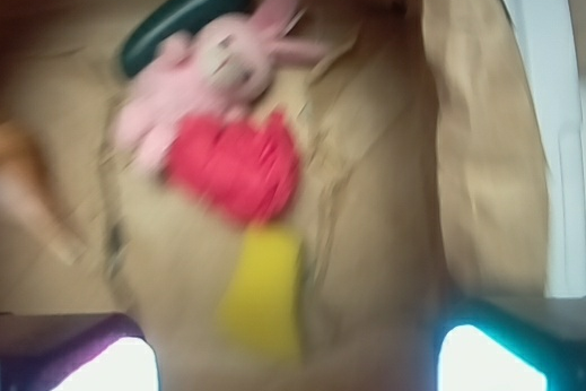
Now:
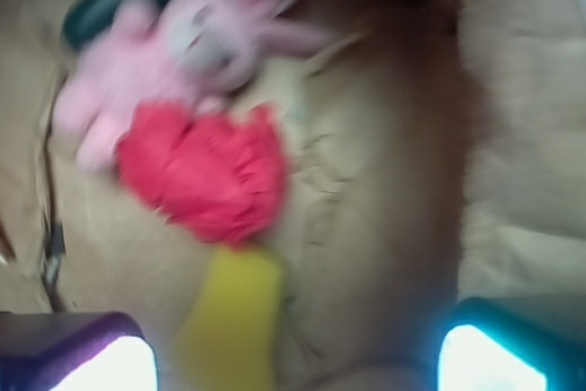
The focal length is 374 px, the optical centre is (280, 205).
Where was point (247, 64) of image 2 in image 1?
[264, 76]
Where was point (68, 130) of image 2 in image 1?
[123, 145]
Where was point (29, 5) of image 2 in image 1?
[83, 44]
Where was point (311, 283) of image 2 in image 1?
[328, 255]
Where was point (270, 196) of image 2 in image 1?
[287, 184]
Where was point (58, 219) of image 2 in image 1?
[116, 220]
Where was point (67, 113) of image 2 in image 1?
[122, 132]
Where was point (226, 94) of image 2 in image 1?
[248, 103]
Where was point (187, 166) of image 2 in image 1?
[222, 162]
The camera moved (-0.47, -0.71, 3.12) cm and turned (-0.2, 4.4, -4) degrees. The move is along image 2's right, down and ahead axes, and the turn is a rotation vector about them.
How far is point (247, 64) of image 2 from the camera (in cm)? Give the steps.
Same point in image 1: (264, 76)
Lens distortion: small
Without the rotation = (264, 76) rotated by (0.2, -4.4, 4) degrees = (244, 72)
Shift in y = 72 - 64 = 8 px, too small to triangulate
Depth: about 13.0 cm
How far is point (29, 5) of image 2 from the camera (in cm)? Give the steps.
Same point in image 1: (83, 44)
Lens distortion: too large to triangulate
Depth: about 14.1 cm
